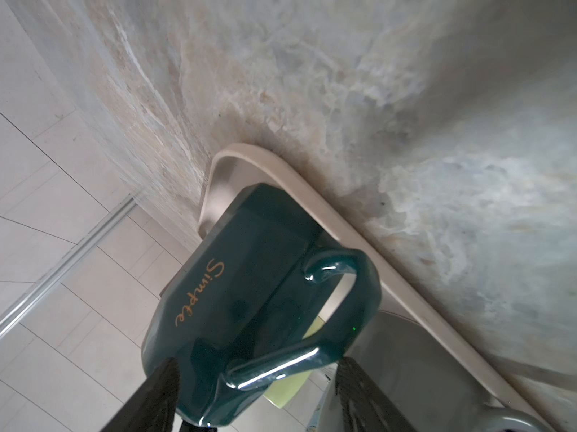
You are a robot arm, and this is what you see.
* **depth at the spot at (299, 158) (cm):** 11.7
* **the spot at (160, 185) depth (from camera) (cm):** 32.8
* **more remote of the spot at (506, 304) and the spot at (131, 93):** spot at (131, 93)
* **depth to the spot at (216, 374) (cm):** 10.2
